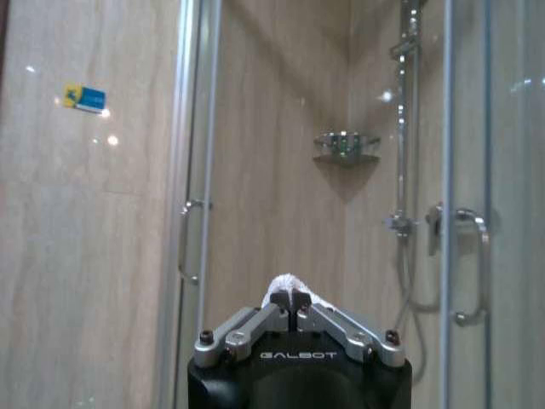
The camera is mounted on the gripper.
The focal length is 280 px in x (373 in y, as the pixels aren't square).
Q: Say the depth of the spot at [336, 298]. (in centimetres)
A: 130.2
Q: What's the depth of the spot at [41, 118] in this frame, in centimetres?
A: 88.8
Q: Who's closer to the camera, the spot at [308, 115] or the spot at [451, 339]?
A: spot at [451, 339]
